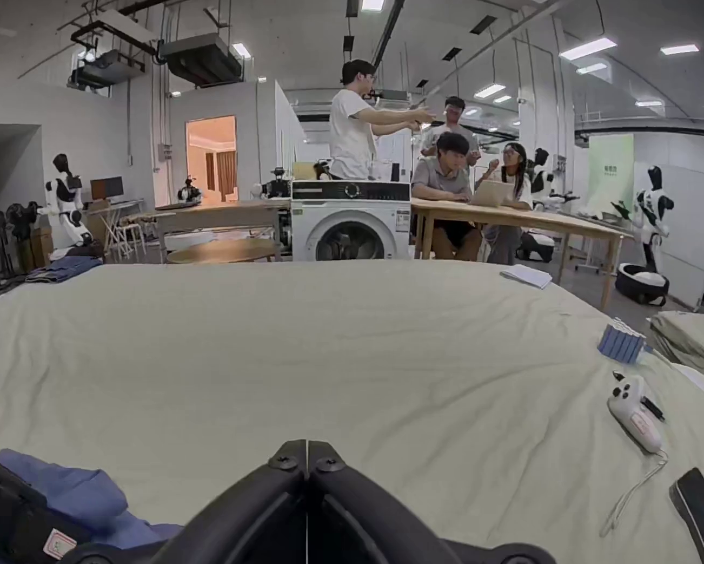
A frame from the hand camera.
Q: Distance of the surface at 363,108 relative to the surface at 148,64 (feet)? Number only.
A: 18.3
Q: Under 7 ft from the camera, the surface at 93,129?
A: No.
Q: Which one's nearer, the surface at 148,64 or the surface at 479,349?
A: surface at 479,349
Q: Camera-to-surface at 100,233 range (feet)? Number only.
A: 11.6
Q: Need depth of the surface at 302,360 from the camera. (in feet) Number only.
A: 1.4
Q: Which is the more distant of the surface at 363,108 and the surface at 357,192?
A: surface at 363,108
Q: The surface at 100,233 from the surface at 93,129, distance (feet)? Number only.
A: 7.5
